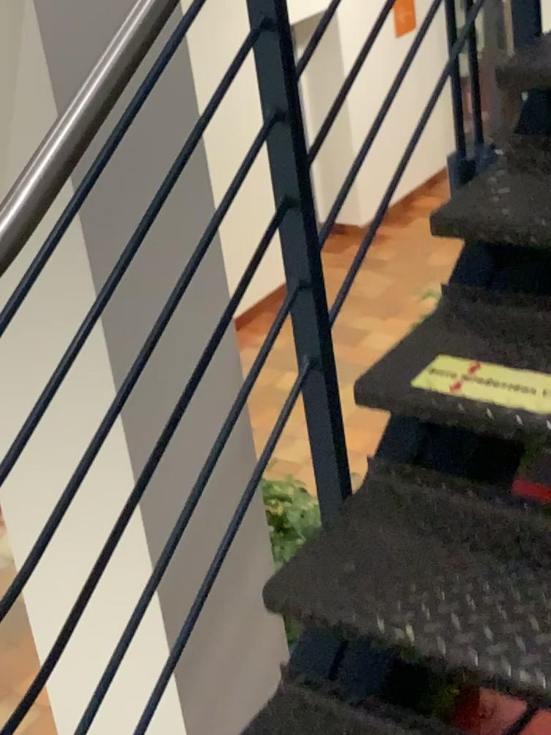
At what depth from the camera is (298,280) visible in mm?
1746

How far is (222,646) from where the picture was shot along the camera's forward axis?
3511 mm

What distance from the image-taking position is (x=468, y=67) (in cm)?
223

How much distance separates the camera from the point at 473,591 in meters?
1.63

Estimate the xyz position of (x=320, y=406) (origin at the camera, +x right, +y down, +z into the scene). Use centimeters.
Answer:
(7, 6, 181)

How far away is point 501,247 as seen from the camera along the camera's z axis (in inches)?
80.7

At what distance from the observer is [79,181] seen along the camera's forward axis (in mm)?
1265

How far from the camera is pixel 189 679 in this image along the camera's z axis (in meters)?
3.44

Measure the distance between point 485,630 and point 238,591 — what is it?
6.80 ft

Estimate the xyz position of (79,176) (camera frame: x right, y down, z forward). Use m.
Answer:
(-0.21, -0.21, 1.26)

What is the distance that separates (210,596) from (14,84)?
5.40 ft

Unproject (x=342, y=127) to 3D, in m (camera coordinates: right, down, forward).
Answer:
(0.10, -0.37, 1.79)

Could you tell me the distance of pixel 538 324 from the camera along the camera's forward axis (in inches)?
75.5

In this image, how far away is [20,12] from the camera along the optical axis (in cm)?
253
